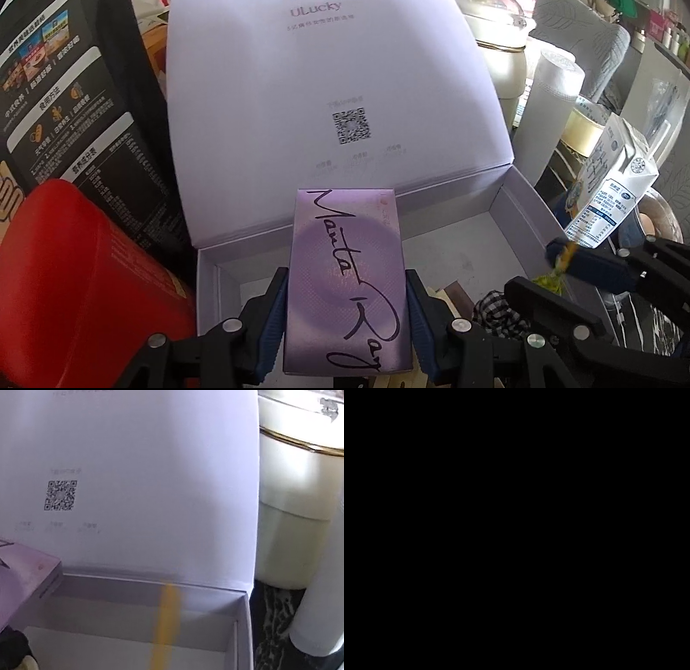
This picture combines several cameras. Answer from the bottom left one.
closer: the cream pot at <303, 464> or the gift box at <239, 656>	the gift box
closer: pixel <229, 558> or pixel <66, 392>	pixel <229, 558>
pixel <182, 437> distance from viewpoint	19 centimeters
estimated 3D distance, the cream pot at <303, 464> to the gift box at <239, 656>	12 centimeters
